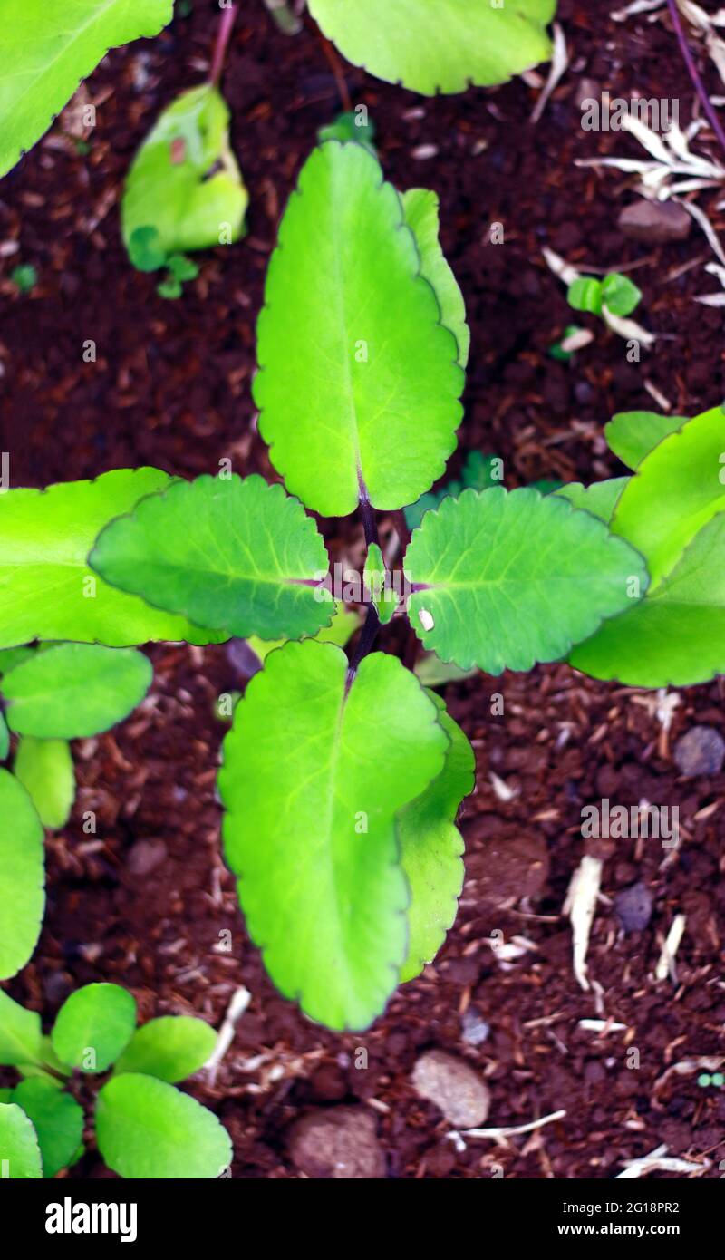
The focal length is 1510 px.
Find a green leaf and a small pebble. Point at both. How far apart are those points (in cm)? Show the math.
Green leaf: pixel (325, 823), depth ≈ 38.2 cm
Small pebble: pixel (452, 1089), depth ≈ 50.5 cm
Offset across the image ≈ 11.2 cm
Depth offset = 50.5 − 38.2 = 12.3 cm
Straight-line distance = √(offset across the image² + depth offset²) = √(11.2² + 12.3²) = 16.6 cm
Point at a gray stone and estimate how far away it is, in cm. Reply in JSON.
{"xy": [337, 1144], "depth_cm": 50.7}
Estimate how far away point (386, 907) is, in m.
0.36
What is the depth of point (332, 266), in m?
0.39
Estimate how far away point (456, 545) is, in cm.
39.3
